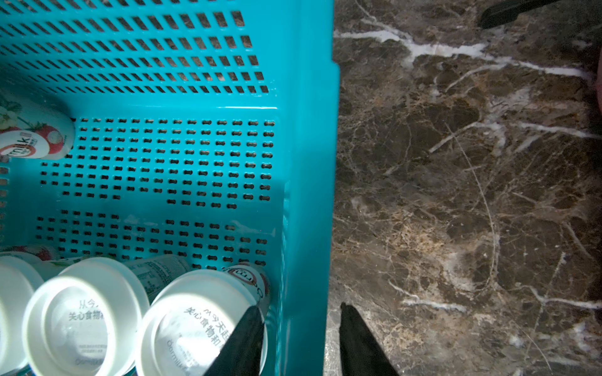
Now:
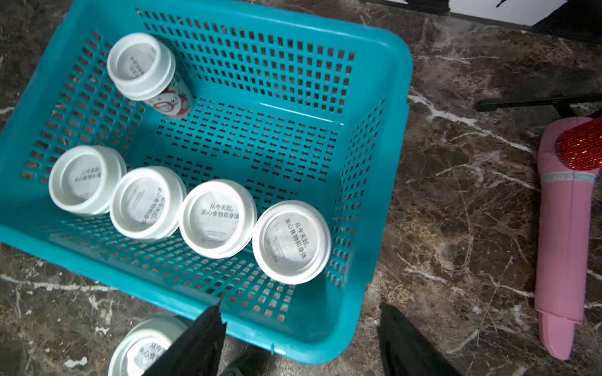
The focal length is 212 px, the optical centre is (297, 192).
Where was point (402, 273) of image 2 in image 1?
[400, 308]
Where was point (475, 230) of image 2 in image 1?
[500, 223]
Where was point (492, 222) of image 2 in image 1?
[527, 206]
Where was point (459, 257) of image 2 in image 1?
[480, 269]
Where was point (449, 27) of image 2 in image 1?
out of view
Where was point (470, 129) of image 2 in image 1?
[476, 62]
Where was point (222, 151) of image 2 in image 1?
[125, 188]
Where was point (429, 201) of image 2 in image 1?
[424, 195]
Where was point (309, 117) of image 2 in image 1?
[229, 109]
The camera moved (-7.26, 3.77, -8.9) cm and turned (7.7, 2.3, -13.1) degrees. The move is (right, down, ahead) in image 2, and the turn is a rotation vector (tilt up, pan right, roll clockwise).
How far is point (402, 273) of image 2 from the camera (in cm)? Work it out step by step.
Match in image 1: (400, 308)
Lens distortion: small, but non-square pixels can throw off triangulation
Depth ≈ 25.2 cm
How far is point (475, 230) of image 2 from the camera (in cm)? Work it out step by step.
Match in image 1: (500, 223)
Lens distortion: small
Without the rotation = (500, 223) rotated by (-7.7, -2.3, 13.1) degrees = (477, 296)
Parallax in y = 296 − 230 = 66 px
Pixels from centre = 296 − 192 = 104 px
Depth = (focal length × move down − pixels from centre × move ahead) ÷ parallax = (212 × 3.77 − 104 × (-8.9)) ÷ 66 = (799.24 − (-925.6)) ÷ 66 = 1724.84 ÷ 66 = 26.1 cm
